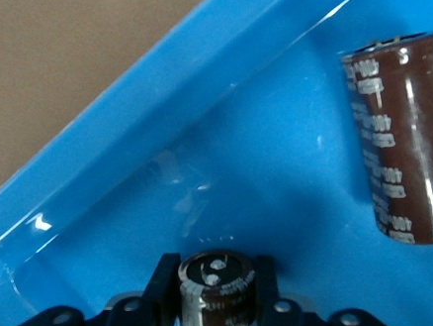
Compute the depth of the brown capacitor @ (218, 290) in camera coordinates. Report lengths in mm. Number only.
133
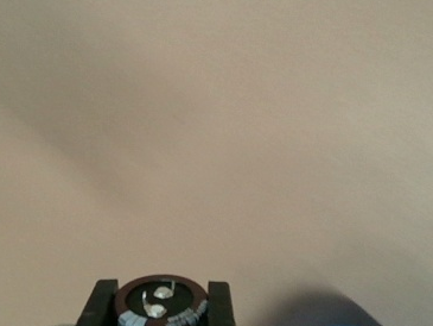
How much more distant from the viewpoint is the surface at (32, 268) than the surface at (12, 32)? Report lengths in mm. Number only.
40
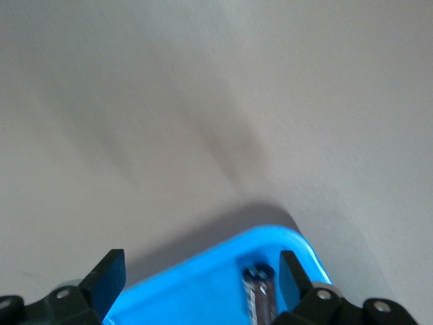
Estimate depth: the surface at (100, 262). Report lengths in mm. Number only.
131
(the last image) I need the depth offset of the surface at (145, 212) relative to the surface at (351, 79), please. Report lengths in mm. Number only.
44
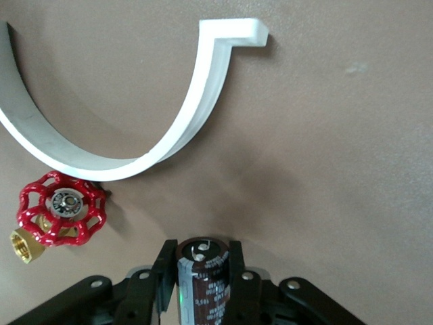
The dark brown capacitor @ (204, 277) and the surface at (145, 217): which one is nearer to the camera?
dark brown capacitor @ (204, 277)
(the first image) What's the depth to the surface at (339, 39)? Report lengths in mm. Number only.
124
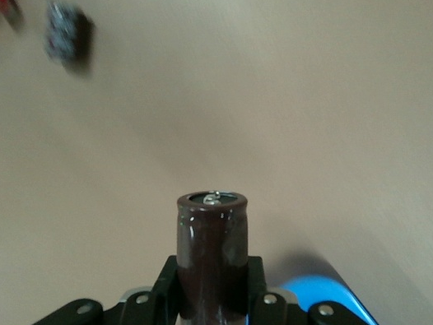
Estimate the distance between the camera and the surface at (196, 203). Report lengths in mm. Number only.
126
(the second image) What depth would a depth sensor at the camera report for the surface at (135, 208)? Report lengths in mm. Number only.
284
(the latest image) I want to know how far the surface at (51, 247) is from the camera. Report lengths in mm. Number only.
345
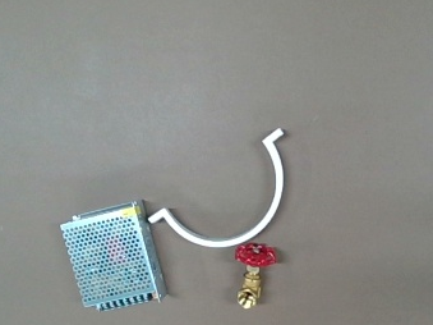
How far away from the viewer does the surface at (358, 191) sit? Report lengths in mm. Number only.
604
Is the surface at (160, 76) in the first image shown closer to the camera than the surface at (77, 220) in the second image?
yes
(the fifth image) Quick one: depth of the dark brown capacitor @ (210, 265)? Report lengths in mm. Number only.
124
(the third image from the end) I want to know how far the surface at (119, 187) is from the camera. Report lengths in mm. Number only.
182
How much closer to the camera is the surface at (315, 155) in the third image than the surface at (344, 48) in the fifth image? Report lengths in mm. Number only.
35
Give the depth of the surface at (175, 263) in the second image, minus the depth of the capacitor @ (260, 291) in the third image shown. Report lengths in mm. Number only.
74
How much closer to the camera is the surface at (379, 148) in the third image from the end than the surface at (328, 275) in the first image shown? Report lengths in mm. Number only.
29
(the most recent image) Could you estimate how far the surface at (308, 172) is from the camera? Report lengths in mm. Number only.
613
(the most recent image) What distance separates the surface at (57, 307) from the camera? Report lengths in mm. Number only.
669
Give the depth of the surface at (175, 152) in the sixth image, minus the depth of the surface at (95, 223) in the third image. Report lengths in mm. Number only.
383
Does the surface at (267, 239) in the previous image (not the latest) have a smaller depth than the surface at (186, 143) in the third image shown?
no
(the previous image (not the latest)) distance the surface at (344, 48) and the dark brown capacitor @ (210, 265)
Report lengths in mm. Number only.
213
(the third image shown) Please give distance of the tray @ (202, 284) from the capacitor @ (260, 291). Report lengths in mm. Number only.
62
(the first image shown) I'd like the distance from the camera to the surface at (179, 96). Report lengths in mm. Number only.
113
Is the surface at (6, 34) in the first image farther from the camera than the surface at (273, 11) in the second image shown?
no
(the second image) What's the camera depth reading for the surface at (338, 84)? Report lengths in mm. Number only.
256
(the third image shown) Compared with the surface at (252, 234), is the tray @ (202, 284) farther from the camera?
yes
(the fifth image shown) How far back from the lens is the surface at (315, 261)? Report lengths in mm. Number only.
278
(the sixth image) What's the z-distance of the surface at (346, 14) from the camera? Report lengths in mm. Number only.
602
